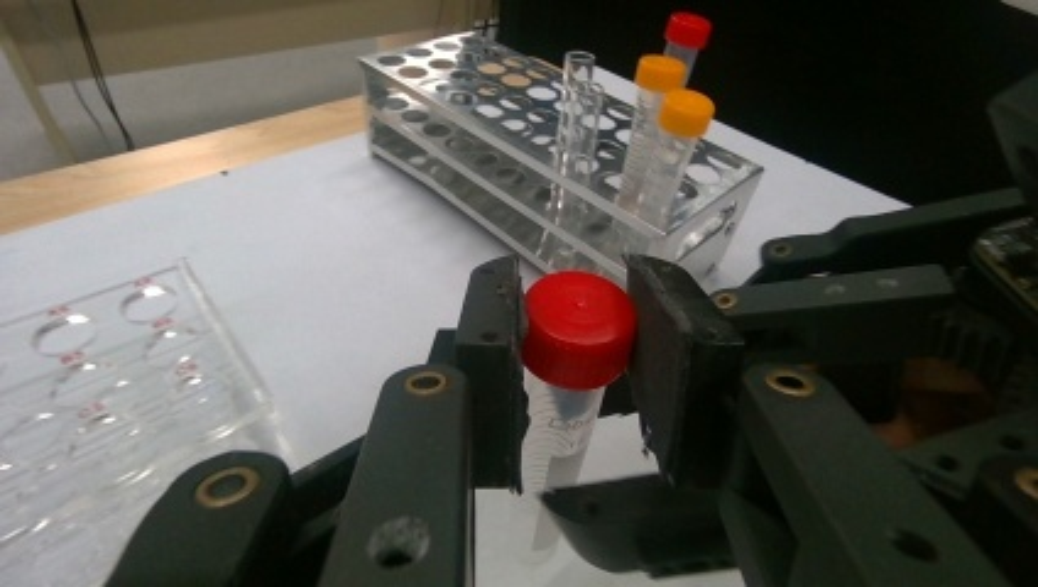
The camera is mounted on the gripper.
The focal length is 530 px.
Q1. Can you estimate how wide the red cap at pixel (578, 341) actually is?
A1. 0.7 inches

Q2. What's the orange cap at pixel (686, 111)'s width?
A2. 0.8 inches

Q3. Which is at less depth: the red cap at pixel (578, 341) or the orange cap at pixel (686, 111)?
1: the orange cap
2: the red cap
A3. 2

